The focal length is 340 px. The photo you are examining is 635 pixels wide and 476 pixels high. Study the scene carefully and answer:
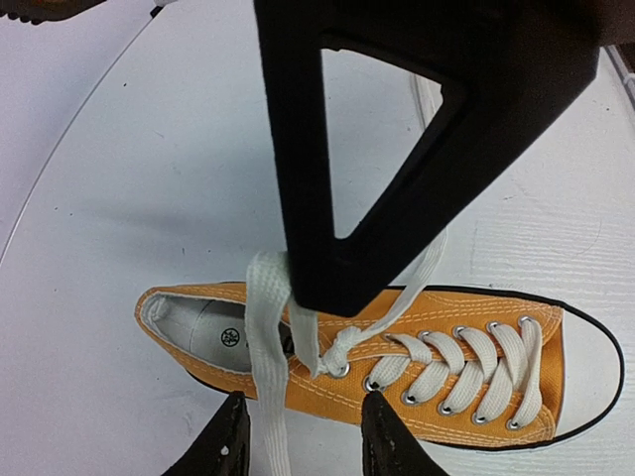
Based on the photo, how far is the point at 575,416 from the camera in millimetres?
102

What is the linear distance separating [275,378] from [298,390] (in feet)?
0.12

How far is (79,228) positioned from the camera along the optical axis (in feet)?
0.98

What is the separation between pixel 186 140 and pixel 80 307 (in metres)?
0.19

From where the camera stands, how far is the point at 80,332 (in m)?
0.24

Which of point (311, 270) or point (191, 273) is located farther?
point (191, 273)

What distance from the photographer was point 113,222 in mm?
286

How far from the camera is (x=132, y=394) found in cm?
20.6

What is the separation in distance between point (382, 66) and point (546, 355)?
26.7 centimetres

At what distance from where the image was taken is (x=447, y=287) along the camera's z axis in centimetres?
17.0

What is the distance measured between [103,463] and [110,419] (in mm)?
39

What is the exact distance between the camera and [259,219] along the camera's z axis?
242 millimetres

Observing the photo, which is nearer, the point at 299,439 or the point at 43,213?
the point at 299,439

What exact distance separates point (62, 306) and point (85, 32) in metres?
0.49

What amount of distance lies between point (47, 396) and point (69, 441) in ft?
0.18

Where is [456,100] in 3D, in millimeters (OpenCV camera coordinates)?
(24, -21, 49)

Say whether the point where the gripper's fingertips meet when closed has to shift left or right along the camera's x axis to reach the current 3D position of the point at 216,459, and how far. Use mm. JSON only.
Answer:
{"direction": "left", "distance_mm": 20}

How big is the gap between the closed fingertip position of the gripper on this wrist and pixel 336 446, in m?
0.10

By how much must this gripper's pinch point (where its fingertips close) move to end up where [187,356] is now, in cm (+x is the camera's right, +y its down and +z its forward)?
(-5.6, 0.5, 4.7)

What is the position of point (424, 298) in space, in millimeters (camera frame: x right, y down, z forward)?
(55, 32, 153)

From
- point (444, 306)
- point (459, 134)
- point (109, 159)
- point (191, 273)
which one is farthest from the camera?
point (109, 159)

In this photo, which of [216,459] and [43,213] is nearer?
[216,459]

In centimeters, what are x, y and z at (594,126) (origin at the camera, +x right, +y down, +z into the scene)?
(23.7, -8.8, 20.1)

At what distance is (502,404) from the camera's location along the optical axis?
10.9cm

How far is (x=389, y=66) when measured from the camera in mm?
280

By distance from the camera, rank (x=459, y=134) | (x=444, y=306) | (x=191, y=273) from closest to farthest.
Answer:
(x=459, y=134) → (x=444, y=306) → (x=191, y=273)

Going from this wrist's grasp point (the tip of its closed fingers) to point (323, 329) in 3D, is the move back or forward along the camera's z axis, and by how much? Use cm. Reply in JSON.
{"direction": "forward", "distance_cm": 4.5}
